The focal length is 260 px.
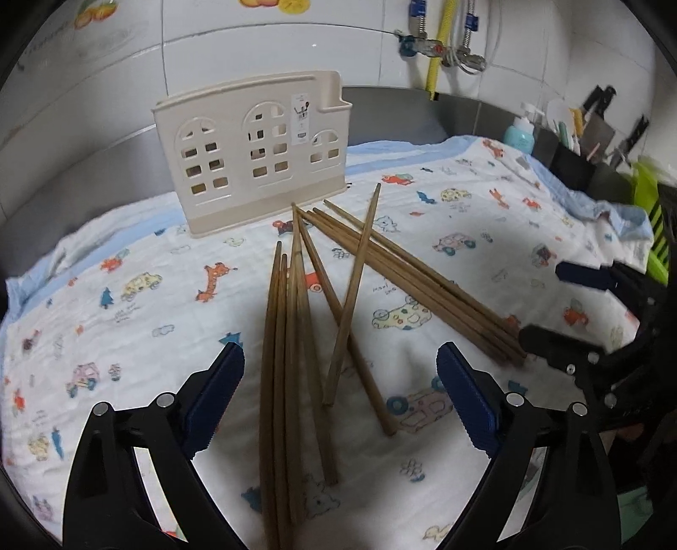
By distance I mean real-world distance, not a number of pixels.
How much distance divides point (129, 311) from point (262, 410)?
0.155 m

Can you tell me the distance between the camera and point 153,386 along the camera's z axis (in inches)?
5.30

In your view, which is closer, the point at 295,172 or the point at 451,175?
the point at 295,172

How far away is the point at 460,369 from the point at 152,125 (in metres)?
0.391

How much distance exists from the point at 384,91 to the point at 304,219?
286 millimetres

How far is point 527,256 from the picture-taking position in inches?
9.48

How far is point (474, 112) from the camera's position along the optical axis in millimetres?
479

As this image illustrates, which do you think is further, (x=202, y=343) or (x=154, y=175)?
(x=154, y=175)

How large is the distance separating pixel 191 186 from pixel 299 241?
11.7 centimetres

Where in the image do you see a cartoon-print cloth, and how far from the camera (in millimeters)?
[126,321], 166 millimeters

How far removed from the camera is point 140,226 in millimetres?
245

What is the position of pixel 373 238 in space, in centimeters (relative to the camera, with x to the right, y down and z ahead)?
(3.0, -3.3, 24.1)

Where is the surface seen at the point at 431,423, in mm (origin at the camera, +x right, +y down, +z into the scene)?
(55, 91, 133)

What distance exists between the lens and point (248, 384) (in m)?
0.147

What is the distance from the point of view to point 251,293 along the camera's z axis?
196 millimetres

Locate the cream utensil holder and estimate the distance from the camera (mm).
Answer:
(253, 156), 212 mm

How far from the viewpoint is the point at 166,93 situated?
21.0cm

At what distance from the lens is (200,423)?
0.064 metres

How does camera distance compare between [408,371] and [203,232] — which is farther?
[203,232]
